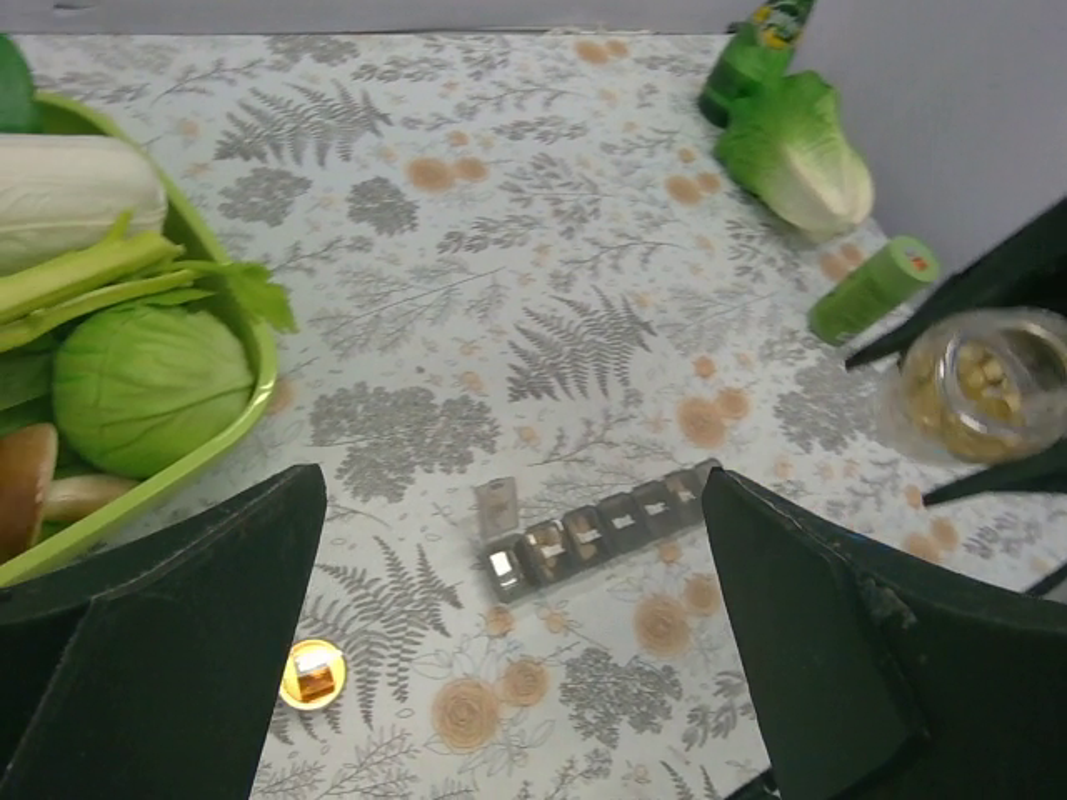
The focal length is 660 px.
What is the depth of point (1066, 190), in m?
0.619
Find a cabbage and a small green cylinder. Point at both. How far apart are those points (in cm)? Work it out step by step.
Cabbage: pixel (801, 159), depth ≈ 62.1 cm
Small green cylinder: pixel (872, 289), depth ≈ 56.6 cm
Gap in the image plane ≈ 14.0 cm
Depth gap = 62.1 − 56.6 = 5.5 cm
Total distance = √(gap in the image plane² + depth gap²) = √(14.0² + 5.5²) = 15.0 cm
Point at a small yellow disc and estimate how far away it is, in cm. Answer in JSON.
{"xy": [312, 675], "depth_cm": 35.9}
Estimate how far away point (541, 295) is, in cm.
54.4
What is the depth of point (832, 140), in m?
0.622
